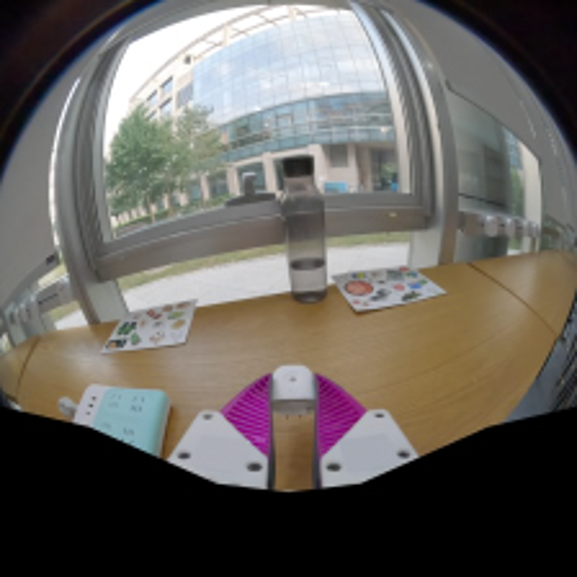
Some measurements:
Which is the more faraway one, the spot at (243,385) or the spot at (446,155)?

The farther one is the spot at (446,155).

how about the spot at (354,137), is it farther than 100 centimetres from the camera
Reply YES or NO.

NO.

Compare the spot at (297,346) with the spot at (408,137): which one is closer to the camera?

The spot at (297,346) is in front.

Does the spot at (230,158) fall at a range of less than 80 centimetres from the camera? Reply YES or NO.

YES.

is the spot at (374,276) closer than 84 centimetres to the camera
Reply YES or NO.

YES.

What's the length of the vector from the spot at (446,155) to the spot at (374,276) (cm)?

~36.9 centimetres

